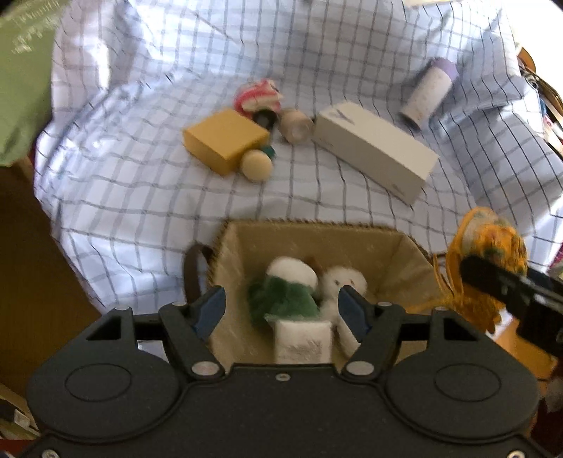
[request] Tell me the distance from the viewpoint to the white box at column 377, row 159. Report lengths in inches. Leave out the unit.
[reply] 13.1
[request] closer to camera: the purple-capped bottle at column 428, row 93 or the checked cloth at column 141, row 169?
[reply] checked cloth
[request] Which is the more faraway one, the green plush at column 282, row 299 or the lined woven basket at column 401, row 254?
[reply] lined woven basket
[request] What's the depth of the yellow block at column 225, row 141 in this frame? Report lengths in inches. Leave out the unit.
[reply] 12.2
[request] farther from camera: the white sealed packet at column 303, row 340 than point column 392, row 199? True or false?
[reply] False.
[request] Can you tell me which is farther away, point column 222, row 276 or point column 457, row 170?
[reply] point column 457, row 170
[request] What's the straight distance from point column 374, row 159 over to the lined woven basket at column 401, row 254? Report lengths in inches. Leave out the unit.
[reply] 5.2
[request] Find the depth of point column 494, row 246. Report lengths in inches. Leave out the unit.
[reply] 4.8
